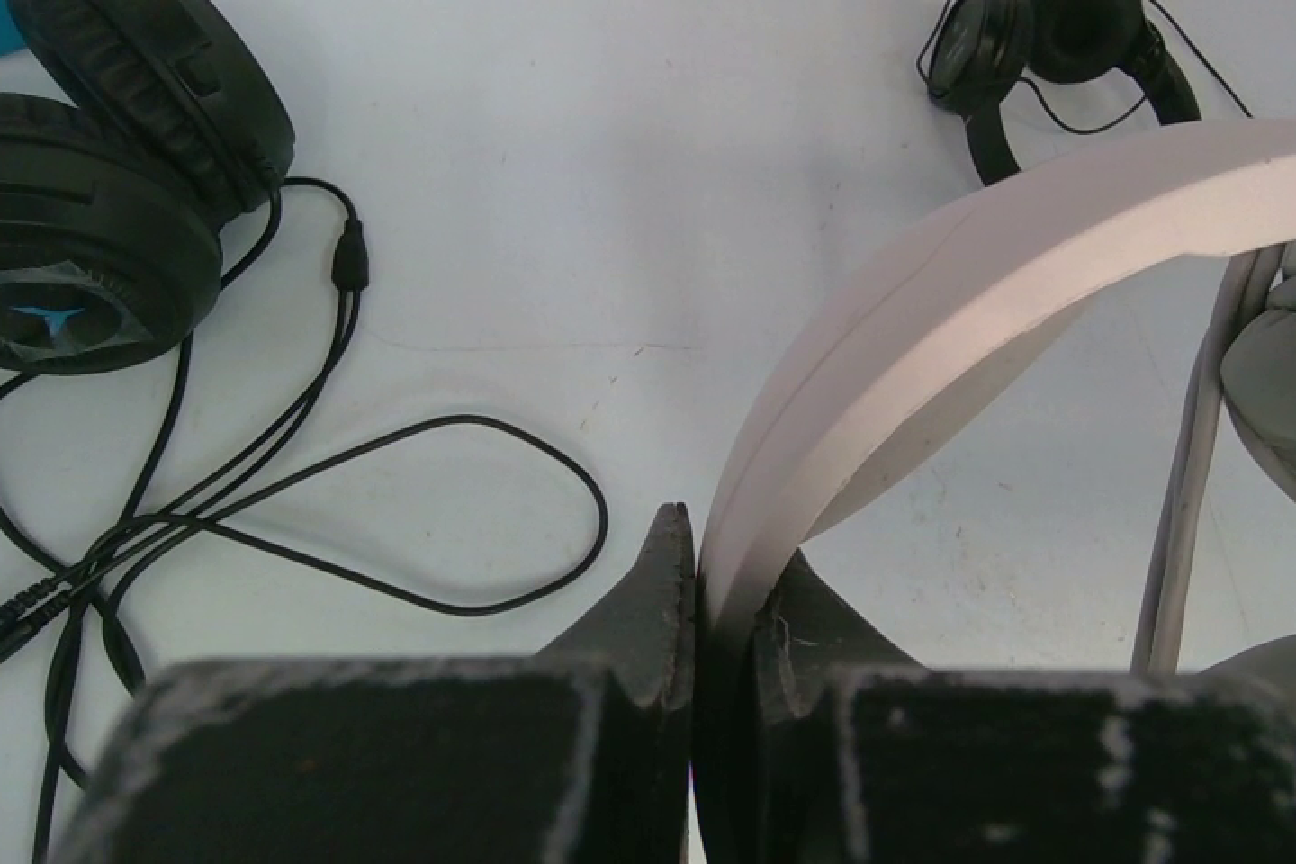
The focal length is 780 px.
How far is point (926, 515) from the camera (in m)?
0.373
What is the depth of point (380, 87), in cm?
39.5
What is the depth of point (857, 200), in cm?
43.5
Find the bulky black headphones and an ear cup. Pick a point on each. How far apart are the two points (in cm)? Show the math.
Bulky black headphones: at (114, 179), depth ~ 25.6 cm
Ear cup: at (98, 252), depth ~ 25.3 cm
Difference across the image ~ 2.6 cm
Depth difference = 25.6 - 25.3 = 0.3 cm
Distance = sqrt(difference across the image**2 + depth difference**2) = sqrt(2.6**2 + 0.3**2) = 2.6 cm
